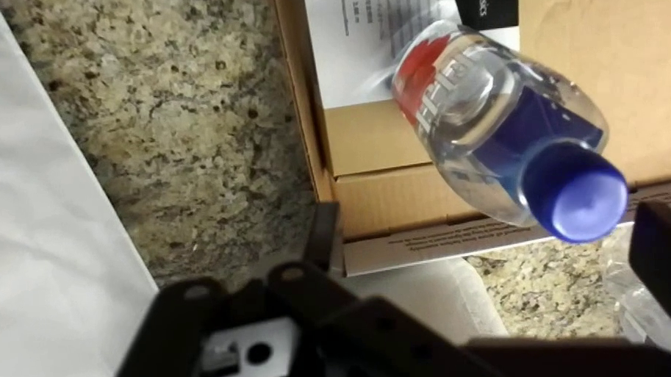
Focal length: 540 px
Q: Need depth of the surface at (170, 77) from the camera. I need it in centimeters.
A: The camera is 35.0 cm from the surface at (170, 77).
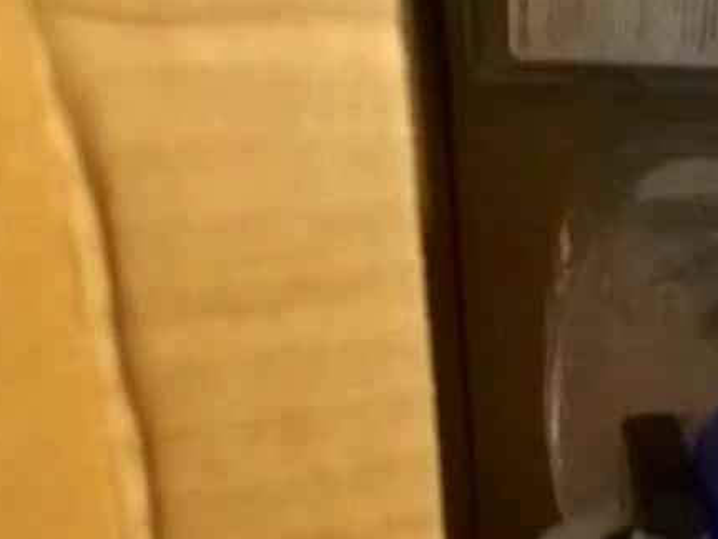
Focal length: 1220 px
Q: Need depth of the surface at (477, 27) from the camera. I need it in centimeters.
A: The camera is 27.8 cm from the surface at (477, 27).
